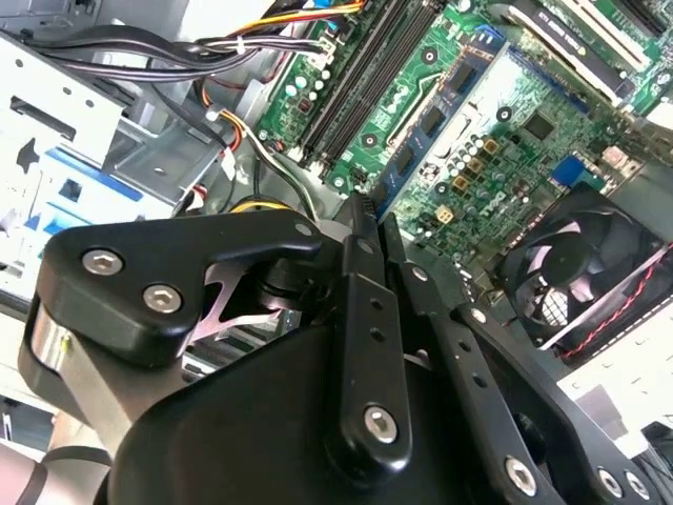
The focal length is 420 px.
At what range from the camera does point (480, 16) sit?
0.287 meters

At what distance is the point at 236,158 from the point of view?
0.350 metres

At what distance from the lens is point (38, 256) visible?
21.2 cm

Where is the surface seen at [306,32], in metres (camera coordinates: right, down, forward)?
(-0.020, -0.154, 0.293)

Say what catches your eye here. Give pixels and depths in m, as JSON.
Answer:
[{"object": "black fan", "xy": [584, 267], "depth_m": 0.258}]

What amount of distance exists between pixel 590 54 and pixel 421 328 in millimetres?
224

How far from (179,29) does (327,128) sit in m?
0.133

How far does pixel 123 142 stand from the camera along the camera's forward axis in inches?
8.76

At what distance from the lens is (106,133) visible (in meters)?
0.186

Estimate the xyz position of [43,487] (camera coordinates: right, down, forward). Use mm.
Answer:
(-284, 232, 402)

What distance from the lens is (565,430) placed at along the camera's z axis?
0.295 ft

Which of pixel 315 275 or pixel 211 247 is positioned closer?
pixel 211 247

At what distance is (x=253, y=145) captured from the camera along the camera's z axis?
329 millimetres

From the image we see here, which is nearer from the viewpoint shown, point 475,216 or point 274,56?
point 274,56

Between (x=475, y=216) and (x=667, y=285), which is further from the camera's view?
(x=475, y=216)

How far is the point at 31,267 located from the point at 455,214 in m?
0.304

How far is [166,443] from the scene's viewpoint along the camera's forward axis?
0.184 feet

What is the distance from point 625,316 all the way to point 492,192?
15.4cm
